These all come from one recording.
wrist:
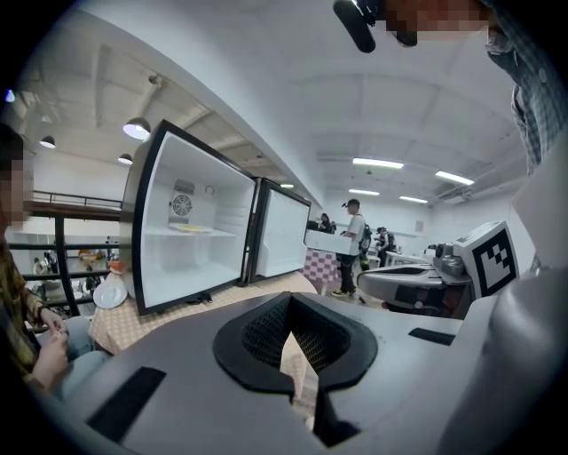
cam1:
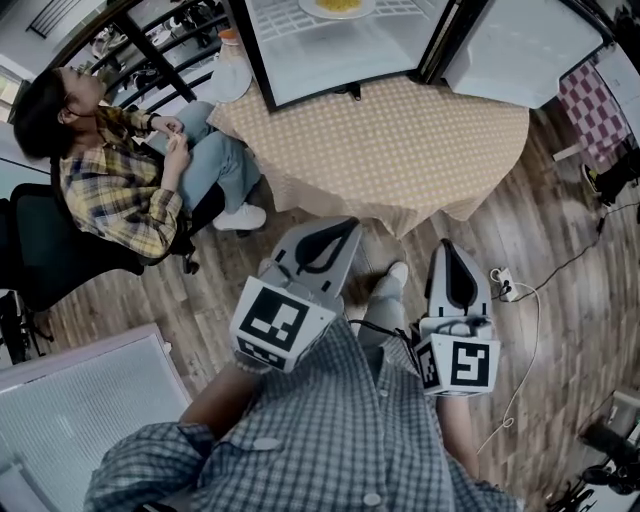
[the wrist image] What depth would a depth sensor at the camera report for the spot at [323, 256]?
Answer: 5.6 feet.
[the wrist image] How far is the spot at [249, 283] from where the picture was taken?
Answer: 1.8 feet.
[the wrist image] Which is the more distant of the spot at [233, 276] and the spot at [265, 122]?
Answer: The spot at [265, 122].
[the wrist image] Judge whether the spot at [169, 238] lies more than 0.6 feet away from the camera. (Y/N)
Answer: Y.
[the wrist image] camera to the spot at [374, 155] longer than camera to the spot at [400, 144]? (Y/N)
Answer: Y.
